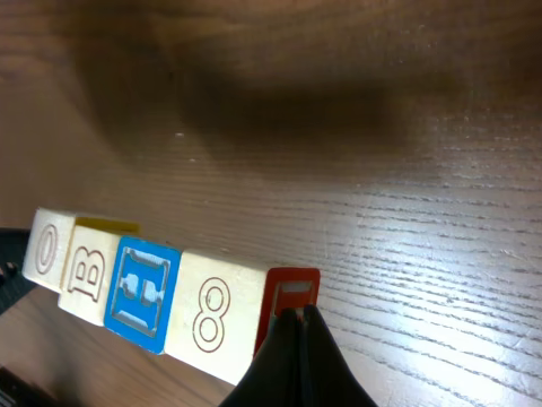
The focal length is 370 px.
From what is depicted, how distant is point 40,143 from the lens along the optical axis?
32.7 cm

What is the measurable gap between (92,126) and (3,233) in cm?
13.5

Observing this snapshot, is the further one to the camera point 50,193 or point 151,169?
point 50,193

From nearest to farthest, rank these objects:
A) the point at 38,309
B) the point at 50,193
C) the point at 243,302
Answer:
the point at 243,302 → the point at 50,193 → the point at 38,309

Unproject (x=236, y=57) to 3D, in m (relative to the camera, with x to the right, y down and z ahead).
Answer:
(-0.017, -0.075, 0.189)

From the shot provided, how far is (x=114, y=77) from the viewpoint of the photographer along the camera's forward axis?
0.249m

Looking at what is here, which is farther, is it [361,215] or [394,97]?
[361,215]

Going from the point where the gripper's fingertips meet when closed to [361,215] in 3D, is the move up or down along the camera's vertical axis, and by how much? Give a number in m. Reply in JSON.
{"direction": "up", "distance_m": 0.029}

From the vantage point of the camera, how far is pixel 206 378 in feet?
0.894

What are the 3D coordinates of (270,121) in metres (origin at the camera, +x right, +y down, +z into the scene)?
(0.000, -0.042, 0.187)

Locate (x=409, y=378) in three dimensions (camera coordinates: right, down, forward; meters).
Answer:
(0.068, 0.086, 0.177)

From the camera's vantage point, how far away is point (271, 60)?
0.583 ft

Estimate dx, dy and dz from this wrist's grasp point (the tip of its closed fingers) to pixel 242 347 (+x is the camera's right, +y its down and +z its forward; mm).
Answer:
(-11, 0, -6)

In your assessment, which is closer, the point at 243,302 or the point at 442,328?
the point at 243,302

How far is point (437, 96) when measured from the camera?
140 mm

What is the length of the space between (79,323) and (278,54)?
33.7cm

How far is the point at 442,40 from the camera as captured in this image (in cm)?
13.4

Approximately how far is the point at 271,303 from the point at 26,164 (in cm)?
35.4

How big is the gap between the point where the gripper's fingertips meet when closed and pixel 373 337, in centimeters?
10.6

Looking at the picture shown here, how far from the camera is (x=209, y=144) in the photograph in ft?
0.700

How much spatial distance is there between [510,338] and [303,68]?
147 mm

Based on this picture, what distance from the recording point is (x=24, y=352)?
1.612 ft

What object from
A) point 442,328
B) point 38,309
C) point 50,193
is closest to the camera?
point 442,328

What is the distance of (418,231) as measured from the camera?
0.157 meters

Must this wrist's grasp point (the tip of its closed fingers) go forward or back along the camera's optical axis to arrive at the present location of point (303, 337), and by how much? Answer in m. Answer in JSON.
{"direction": "back", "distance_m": 0.020}

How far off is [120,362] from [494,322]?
0.319m
